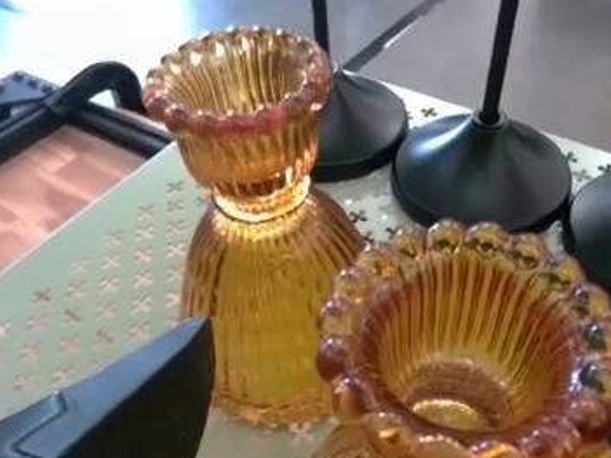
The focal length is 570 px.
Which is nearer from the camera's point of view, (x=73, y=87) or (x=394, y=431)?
(x=394, y=431)

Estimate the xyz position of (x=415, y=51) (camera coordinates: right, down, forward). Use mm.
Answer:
(433, -693, 2217)

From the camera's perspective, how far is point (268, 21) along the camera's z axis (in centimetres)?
249.3

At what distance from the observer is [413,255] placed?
0.083 meters

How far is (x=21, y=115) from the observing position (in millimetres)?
505

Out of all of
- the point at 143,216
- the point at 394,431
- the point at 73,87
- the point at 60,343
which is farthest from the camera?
the point at 73,87

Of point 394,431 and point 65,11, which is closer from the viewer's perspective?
point 394,431

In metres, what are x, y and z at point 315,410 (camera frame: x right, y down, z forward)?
(0.003, 0.050, 0.153)

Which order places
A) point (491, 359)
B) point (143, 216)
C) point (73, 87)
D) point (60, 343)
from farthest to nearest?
point (73, 87) → point (143, 216) → point (60, 343) → point (491, 359)

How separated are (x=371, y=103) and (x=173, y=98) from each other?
135mm

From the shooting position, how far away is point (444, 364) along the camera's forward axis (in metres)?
0.087

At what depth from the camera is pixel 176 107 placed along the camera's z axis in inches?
4.39

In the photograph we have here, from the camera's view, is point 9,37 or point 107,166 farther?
point 9,37

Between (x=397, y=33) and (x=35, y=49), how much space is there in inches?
60.05

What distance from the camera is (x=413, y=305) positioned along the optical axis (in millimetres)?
83

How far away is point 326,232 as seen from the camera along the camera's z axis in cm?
14.1

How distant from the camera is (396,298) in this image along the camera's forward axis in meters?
0.080

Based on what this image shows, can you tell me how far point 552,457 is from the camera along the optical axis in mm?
62

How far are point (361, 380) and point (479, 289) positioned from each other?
0.087ft

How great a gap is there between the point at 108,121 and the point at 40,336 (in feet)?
1.131

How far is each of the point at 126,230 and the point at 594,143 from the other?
182.7cm

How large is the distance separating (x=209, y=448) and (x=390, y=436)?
0.342 feet

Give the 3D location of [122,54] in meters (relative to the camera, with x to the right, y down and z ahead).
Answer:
(-0.737, -0.706, 2.403)
